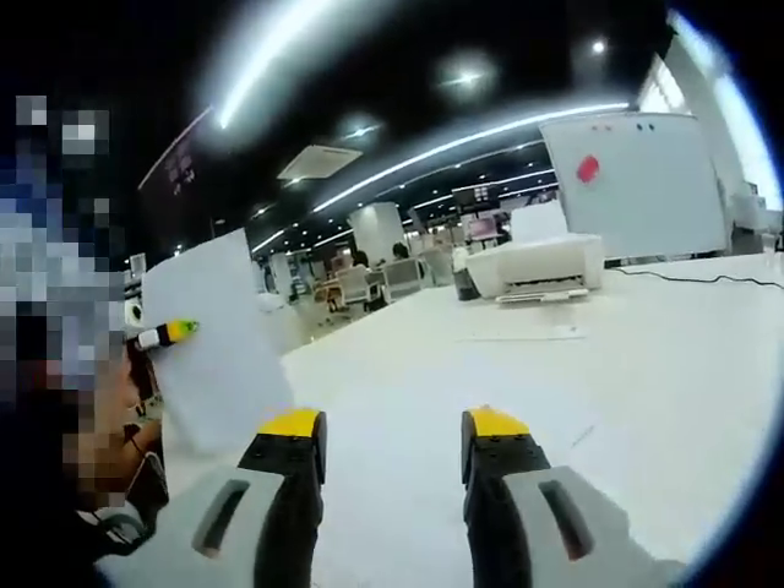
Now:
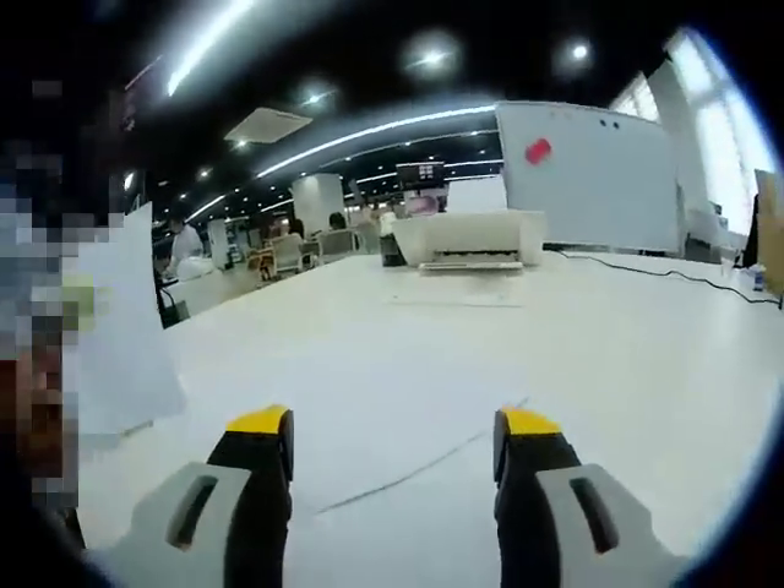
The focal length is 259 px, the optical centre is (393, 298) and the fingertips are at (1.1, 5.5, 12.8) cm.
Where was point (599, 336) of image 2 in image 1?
[656, 358]
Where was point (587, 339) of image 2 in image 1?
[646, 363]
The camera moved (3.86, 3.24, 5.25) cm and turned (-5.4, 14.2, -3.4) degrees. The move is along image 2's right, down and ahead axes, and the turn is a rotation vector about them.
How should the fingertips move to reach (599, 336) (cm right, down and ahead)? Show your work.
Same point in image 1: (656, 358)
Lens distortion: too large to triangulate
Estimated depth ≈ 23.3 cm
Right of the camera ≈ 24.6 cm
Down from the camera ≈ 4.5 cm
Offset = (right, down, depth) - fingertips = (24.6, 4.5, 23.3) - (1.1, 5.5, 12.8) = (23.5, -1.0, 10.5) cm
Is that point where the fingertips would close? no
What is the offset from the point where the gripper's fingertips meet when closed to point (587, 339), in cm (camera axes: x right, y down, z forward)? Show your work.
Same point in image 1: (646, 363)
Lens distortion: too large to triangulate
Estimated depth ≈ 23.3 cm
Right of the camera ≈ 22.3 cm
Down from the camera ≈ 4.8 cm
Offset = (right, down, depth) - fingertips = (22.3, 4.8, 23.3) - (1.1, 5.5, 12.8) = (21.2, -0.7, 10.5) cm
Is that point where the fingertips would close? no
